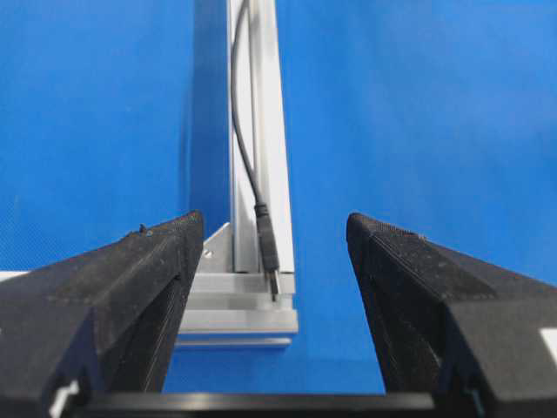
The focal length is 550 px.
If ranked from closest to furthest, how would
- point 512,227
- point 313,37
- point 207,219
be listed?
point 207,219 < point 512,227 < point 313,37

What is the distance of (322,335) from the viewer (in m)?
0.30

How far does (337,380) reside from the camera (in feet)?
0.94

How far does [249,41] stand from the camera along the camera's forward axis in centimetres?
35.8

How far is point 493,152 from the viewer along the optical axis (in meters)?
0.39

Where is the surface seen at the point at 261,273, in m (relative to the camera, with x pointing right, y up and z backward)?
(-0.004, -0.035, -0.281)

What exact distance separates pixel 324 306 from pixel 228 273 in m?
0.06

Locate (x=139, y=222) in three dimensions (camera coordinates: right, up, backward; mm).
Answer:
(-73, -10, -314)

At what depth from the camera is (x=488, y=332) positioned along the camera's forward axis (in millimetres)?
74

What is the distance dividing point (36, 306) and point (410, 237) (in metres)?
0.08

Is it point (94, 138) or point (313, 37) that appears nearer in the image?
point (94, 138)

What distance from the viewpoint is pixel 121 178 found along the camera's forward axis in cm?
32.6

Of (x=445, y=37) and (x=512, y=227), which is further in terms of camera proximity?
(x=445, y=37)

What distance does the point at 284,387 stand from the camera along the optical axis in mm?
282

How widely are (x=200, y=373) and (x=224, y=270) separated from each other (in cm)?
5.3

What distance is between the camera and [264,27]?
14.22 inches

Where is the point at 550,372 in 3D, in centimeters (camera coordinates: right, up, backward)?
(3.4, -2.0, -6.6)

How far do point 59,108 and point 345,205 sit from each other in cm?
18.7

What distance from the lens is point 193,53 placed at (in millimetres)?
385

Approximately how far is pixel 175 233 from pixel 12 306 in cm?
4.9

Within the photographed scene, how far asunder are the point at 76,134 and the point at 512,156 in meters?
0.29

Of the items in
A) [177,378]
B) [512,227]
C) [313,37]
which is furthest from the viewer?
[313,37]
